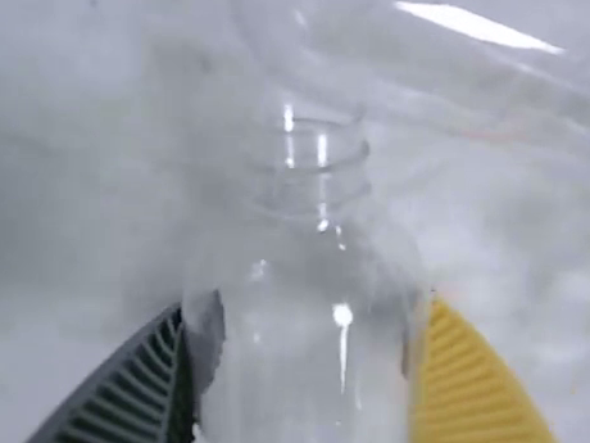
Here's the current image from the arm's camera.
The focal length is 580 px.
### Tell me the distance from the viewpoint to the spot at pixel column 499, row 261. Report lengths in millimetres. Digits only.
123

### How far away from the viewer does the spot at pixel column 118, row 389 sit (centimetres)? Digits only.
10.7

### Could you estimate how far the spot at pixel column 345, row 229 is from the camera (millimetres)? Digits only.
129

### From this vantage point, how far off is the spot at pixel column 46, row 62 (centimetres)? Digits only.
10.3

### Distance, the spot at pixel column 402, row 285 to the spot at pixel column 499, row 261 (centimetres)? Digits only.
2.3

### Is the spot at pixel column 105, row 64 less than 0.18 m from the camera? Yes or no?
Yes

